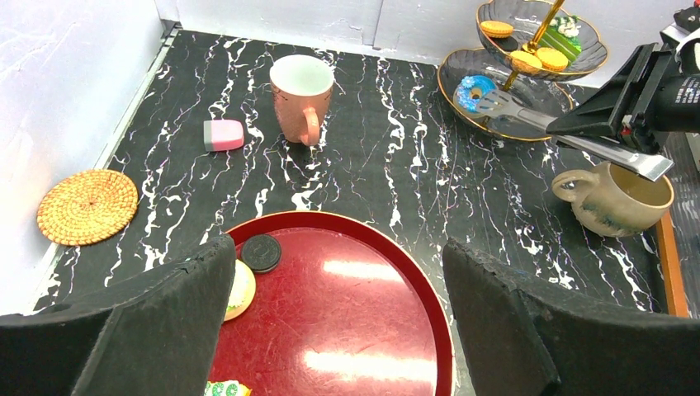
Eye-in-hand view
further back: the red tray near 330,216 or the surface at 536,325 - The red tray near 330,216.
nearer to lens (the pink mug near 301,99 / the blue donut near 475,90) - The pink mug.
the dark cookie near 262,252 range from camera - 40.7 centimetres.
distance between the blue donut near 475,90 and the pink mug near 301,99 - 29.2 centimetres.
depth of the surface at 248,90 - 57.6 centimetres.
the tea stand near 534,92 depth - 66.2 centimetres.
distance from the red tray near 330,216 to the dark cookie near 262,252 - 9.1 centimetres.
